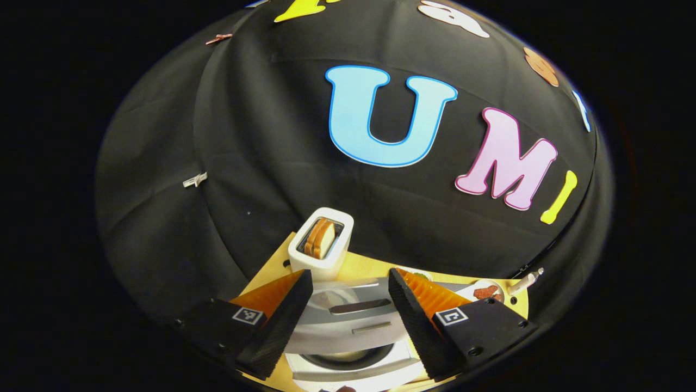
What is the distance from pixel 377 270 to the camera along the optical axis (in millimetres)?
572

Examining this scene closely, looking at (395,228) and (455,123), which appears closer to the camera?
(455,123)

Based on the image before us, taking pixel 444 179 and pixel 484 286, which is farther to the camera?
pixel 484 286

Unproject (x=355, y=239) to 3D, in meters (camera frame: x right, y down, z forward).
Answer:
(0.019, 0.161, 0.600)

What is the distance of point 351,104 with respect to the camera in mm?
356

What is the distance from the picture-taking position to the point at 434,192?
1.417 feet

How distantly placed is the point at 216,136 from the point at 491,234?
104.7 cm

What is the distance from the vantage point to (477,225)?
445 millimetres

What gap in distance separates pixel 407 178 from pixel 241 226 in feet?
2.37

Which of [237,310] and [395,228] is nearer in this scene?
[237,310]

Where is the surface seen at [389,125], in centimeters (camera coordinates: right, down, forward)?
(9.3, -20.1, 37.2)

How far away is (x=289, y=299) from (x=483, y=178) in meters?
0.51

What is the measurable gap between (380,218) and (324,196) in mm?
190

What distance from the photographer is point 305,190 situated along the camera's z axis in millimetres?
533

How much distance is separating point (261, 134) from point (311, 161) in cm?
18.5

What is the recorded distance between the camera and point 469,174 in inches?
15.08

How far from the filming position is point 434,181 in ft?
1.37

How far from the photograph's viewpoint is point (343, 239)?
1.562ft

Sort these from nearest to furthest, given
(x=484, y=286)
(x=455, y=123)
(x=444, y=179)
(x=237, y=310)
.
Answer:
1. (x=237, y=310)
2. (x=455, y=123)
3. (x=444, y=179)
4. (x=484, y=286)

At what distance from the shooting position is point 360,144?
414 mm

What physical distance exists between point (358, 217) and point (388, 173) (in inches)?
7.56

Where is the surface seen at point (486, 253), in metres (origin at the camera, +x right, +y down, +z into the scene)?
(0.535, 0.240, 0.490)

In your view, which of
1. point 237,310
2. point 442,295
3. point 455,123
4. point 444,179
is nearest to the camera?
point 237,310
